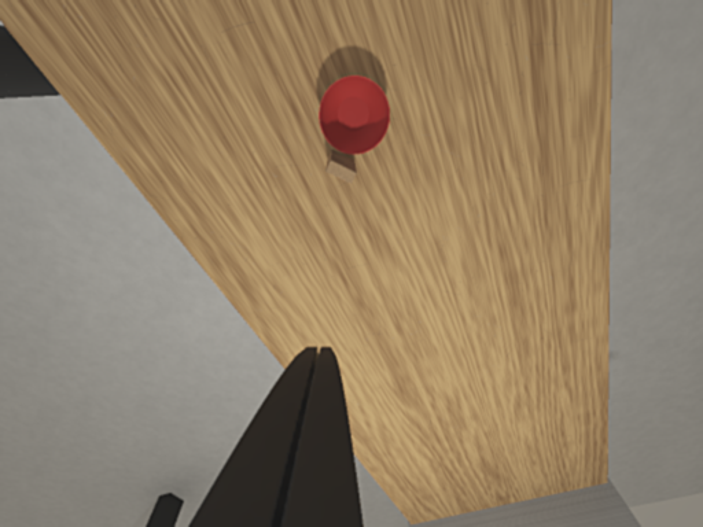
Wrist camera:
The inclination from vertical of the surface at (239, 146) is 90°.
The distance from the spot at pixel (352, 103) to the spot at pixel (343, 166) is 10.1 centimetres.
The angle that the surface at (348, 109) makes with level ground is 1°.
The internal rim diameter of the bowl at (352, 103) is 9.0 centimetres.
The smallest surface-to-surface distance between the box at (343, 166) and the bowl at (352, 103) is 1.0 centimetres.
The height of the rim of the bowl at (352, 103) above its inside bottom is 4.4 centimetres.
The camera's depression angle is 59°.
